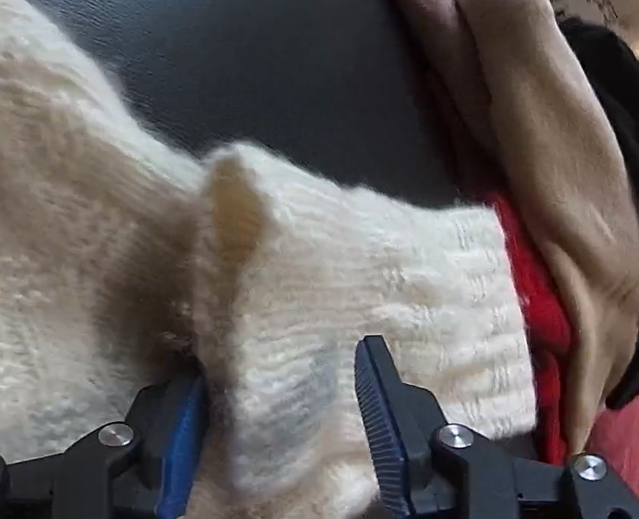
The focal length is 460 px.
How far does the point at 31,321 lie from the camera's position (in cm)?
8.7

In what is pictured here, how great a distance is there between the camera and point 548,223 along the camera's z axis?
0.294 metres

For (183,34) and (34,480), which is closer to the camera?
(34,480)

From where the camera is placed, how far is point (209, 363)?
0.102 m

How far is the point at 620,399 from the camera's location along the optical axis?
419 mm

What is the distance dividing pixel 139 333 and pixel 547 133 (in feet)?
0.918

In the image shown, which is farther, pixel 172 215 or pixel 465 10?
pixel 465 10

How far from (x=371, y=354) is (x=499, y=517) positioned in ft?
0.185

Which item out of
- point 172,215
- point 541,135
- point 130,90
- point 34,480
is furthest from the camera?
point 541,135

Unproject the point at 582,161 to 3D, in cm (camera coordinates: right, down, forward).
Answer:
(18.8, -6.5, 28.7)

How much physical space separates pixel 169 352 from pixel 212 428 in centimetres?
2.2

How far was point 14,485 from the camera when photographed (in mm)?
62

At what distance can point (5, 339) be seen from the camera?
0.270ft

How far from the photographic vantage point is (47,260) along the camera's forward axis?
90mm

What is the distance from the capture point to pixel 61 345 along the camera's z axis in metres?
0.092

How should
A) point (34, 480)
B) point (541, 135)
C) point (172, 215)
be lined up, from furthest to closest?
point (541, 135) → point (172, 215) → point (34, 480)

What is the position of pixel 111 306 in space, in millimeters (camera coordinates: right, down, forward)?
(-48, 12, 101)

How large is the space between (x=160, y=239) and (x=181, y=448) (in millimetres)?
48

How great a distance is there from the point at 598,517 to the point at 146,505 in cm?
7.3

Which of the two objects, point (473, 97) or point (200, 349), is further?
point (473, 97)

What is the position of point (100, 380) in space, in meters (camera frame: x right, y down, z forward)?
(-0.050, 0.029, 0.097)

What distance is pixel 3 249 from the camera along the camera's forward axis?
8.4 centimetres

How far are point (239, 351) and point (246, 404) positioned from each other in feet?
0.042
